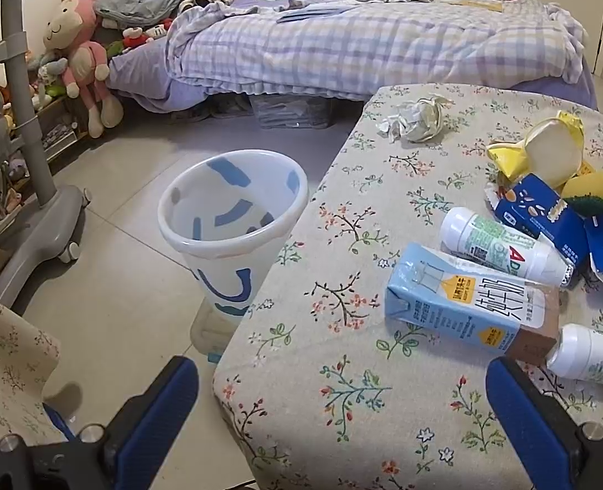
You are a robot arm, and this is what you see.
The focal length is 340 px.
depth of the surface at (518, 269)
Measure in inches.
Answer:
8.6 inches.
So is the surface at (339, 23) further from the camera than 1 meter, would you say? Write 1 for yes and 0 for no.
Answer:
0
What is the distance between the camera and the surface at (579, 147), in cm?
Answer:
26.0 centimeters.
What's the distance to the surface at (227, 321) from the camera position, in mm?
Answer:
490 millimeters.
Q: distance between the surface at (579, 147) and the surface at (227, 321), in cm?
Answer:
50.7 centimeters.
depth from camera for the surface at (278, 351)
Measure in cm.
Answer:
23.3 centimeters.
